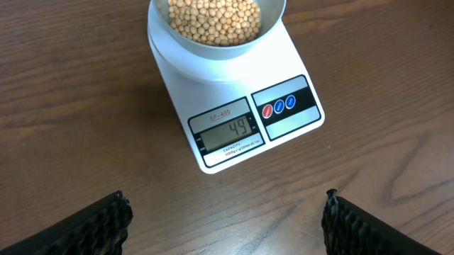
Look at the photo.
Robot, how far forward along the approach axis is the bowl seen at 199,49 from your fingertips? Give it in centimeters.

Approximately 13.6 cm.

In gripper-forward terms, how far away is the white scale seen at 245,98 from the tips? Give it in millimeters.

Estimated 165 mm.

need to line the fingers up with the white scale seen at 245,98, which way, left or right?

From what I can see, right.

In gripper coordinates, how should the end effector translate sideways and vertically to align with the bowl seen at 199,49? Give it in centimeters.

The alignment correction needed for the bowl seen at 199,49 in the gripper's frame is 2.5 cm to the left and 4.5 cm up.

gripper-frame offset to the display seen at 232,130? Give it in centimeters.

Using the gripper's own axes, the move from the fingertips to the display seen at 232,130 is 0.4 cm to the right, 3.7 cm down and 14.5 cm forward.

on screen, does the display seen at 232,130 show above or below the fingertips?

The display seen at 232,130 appears above the fingertips in the photo.

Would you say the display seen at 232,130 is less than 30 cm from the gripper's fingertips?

Yes

